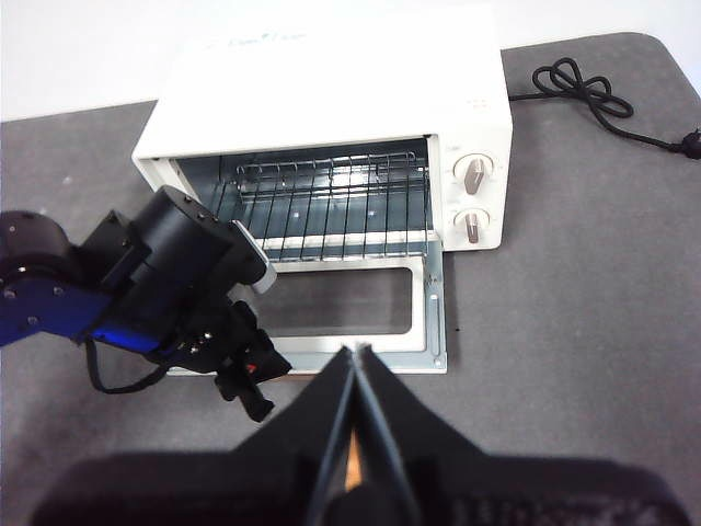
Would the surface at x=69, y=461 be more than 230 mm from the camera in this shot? Yes.
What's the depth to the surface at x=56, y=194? Approx. 767 mm.
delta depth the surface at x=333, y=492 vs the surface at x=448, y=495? Approx. 39 mm.
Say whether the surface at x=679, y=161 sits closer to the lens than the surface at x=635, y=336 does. No.
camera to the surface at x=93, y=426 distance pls Approx. 529 mm.
